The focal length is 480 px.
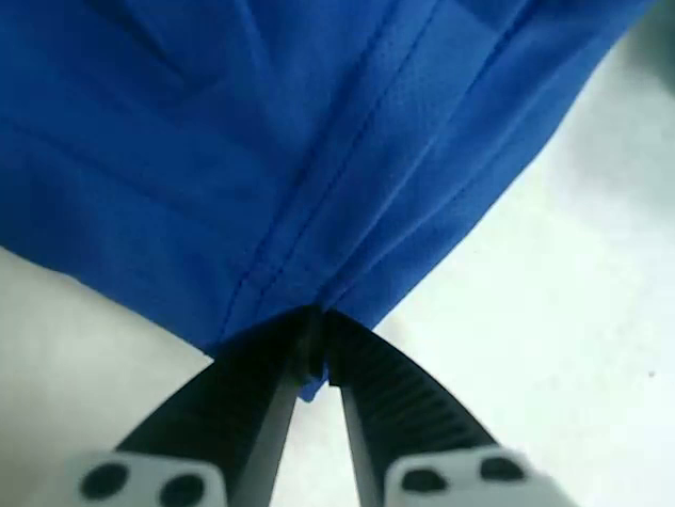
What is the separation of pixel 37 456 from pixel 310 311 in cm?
8.4

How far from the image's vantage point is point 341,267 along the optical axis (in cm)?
12.3

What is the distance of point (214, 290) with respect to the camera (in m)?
0.125

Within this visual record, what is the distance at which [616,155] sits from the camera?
11.9 cm

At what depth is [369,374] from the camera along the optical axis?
10.3 centimetres

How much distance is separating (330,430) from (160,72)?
0.328ft

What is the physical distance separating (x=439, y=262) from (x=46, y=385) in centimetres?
10.7

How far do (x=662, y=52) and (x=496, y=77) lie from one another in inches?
1.72

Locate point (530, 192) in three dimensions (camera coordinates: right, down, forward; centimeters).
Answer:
(4.9, -1.5, 12.0)

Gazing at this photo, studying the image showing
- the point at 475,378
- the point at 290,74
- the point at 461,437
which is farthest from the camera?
the point at 475,378

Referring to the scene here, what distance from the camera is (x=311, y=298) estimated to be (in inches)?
4.97

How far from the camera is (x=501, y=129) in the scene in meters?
0.110

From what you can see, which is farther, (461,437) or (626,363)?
(626,363)

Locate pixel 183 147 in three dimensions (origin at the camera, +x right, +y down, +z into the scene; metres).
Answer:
(-0.036, -0.025, 0.115)

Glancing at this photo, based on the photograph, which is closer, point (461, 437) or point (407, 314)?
point (461, 437)

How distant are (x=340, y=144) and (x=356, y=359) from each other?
0.050 meters

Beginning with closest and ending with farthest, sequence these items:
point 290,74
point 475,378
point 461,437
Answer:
point 461,437, point 290,74, point 475,378

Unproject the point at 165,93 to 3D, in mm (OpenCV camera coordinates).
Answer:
(-39, -37, 112)

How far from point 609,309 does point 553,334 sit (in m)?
0.016

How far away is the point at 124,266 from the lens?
4.74 inches

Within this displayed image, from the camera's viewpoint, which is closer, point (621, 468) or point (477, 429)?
point (477, 429)

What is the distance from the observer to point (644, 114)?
4.62 inches

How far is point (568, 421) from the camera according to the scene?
0.444 ft
